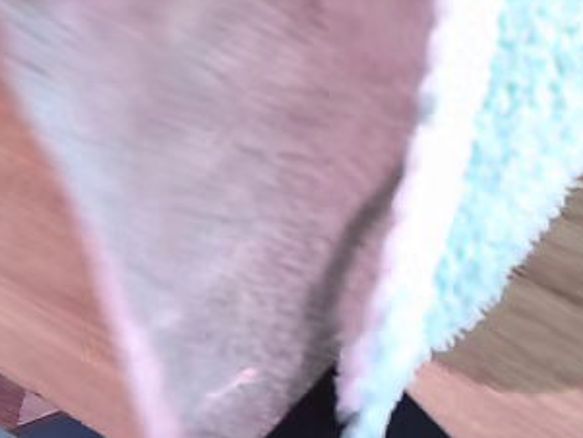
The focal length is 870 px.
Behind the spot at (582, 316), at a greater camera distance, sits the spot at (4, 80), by 6.2cm.
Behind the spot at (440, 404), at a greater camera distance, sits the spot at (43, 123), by 4.3cm.
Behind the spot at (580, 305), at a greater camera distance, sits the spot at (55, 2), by 5.8cm.
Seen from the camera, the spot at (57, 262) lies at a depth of 25.0cm.
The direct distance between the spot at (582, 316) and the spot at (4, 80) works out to 16.6cm.
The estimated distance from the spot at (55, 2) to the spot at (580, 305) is 15.9cm.
